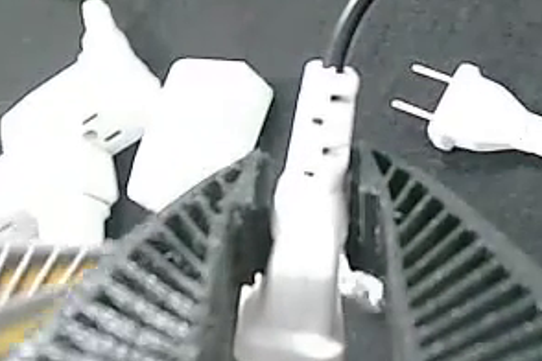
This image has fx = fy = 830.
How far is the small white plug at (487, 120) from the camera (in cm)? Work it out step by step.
Actual size ≈ 2.1 cm
Edges: (470, 150), (507, 89)
Size in the image = √((507 − 470)² + (150 − 89)²) = 71 px
Distance from the camera = focal length × actual size ÷ size in the image = 830 × 2.1 ÷ 71 = 24.5 cm
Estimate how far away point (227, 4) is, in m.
0.320
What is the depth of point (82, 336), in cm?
9.0
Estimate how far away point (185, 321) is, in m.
0.094
